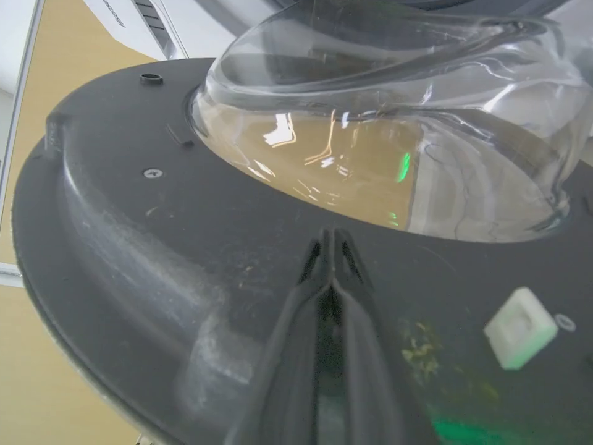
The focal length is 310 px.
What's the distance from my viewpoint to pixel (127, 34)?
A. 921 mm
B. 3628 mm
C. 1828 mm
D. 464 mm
D
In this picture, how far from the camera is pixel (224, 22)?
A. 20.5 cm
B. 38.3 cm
B
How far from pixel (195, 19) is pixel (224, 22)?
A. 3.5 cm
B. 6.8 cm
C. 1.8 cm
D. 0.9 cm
A
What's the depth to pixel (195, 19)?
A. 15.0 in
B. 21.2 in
A
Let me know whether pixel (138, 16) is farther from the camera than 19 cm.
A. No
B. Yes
B
